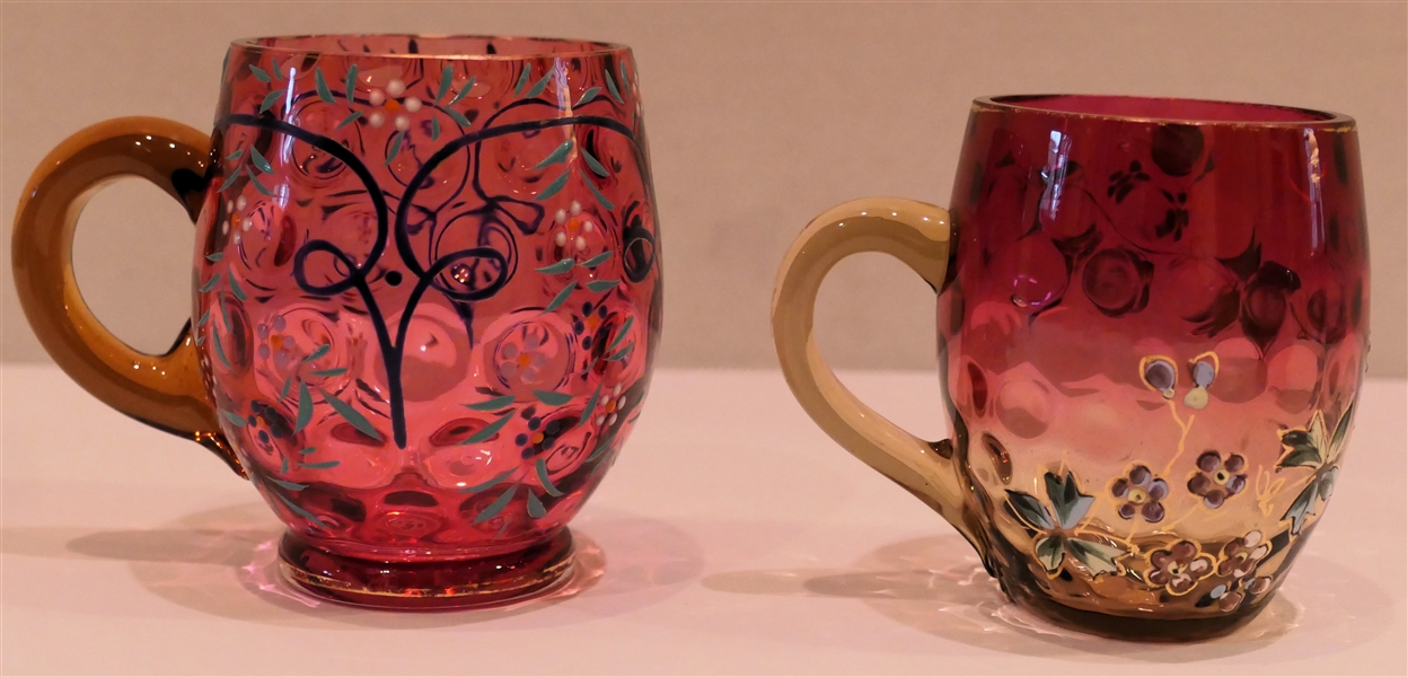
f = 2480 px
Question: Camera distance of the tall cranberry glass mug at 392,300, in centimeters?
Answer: 38.8 centimeters

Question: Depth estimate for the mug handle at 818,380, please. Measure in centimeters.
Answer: 41.3 centimeters

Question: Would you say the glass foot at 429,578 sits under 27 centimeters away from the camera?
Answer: no

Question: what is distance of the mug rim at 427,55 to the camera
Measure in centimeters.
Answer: 38.8 centimeters

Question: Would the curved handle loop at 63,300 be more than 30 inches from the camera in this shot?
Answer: no

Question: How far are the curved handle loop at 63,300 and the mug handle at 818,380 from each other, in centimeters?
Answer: 13.0 centimeters

